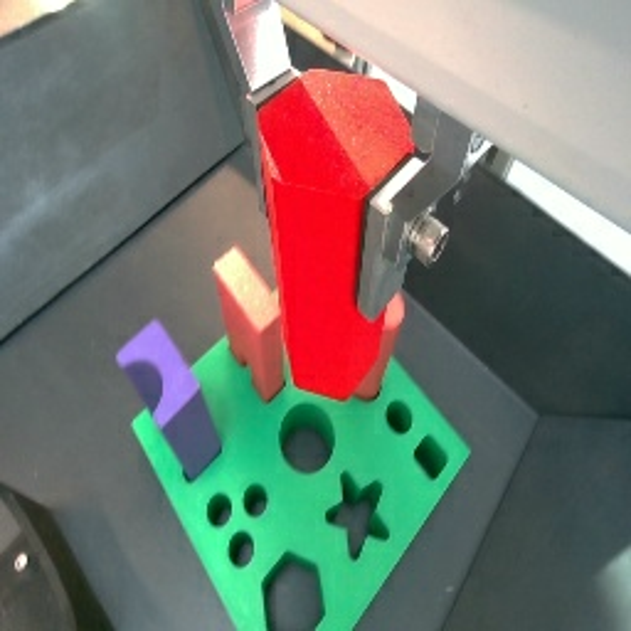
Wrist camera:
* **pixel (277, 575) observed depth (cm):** 36
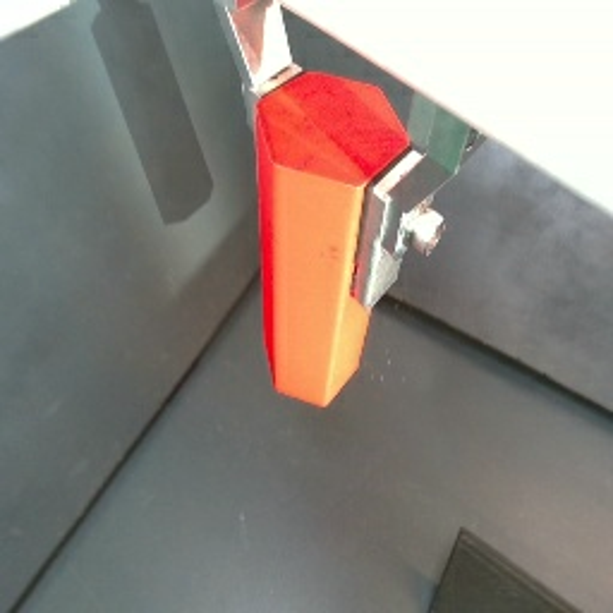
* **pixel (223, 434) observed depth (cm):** 27
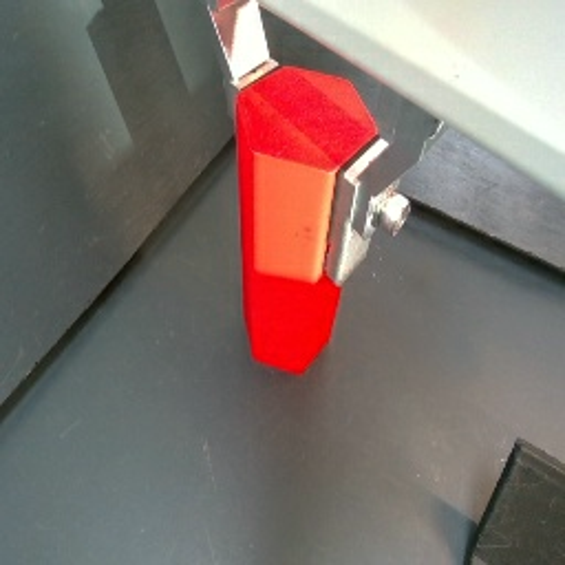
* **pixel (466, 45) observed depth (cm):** 7
